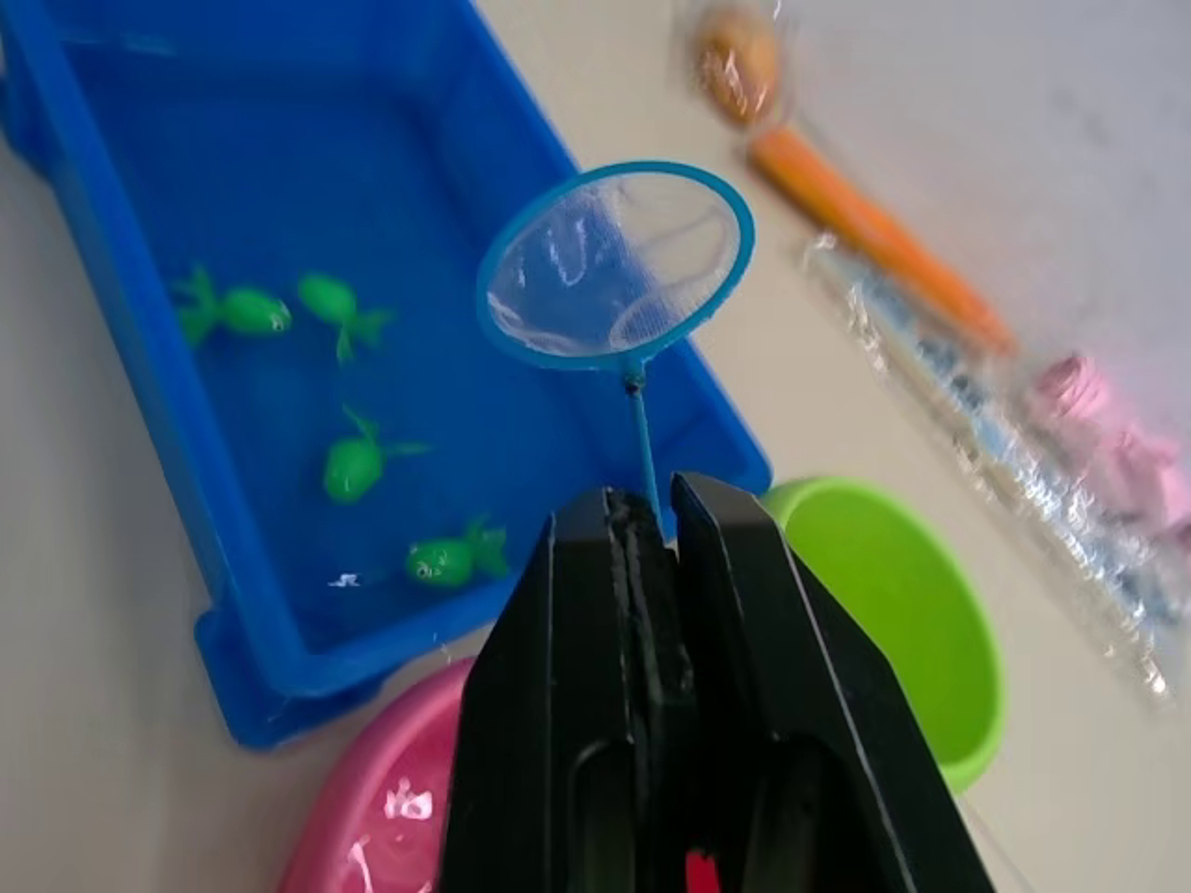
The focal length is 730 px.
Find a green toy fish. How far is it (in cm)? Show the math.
Location: (328, 298)
Opposite edges: (328, 278), (369, 344)
Span in pixels = sqrt((369 - 328)^2 + (344 - 278)^2) = 78 px
Physical span: about 2.9 cm
Depth = focal length * physical span / span in pixels = 730 * 2.9 / 78 = 27.1 cm
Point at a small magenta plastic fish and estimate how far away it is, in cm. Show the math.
Location: (440, 562)
Opposite edges: (405, 567), (503, 544)
Span in pixels = sqrt((503 - 405)^2 + (567 - 544)^2) = 101 px
Physical span: about 3.7 cm
Depth = focal length * physical span / span in pixels = 730 * 3.7 / 101 = 26.7 cm
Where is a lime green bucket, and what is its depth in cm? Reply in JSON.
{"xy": [879, 559], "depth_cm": 28.1}
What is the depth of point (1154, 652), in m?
0.479
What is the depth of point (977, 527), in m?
0.468
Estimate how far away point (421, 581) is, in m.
0.241
